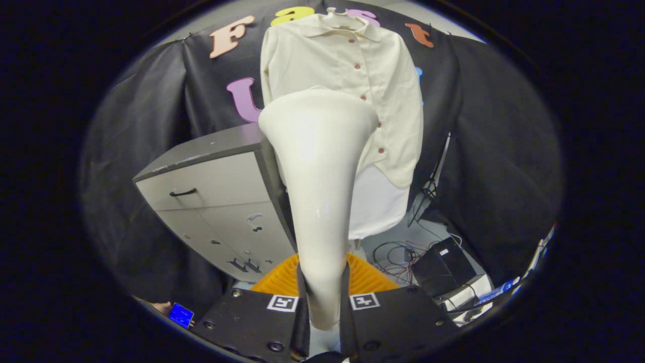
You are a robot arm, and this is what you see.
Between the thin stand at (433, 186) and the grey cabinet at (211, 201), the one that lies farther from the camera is the thin stand.
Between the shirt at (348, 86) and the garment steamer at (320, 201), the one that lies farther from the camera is the shirt.
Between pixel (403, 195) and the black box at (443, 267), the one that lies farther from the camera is the black box at (443, 267).
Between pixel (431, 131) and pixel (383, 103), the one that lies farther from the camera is pixel (431, 131).
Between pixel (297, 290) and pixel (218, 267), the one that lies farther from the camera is pixel (218, 267).
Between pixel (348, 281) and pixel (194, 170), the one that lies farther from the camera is pixel (194, 170).
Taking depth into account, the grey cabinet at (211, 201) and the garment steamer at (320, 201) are 41 centimetres apart.
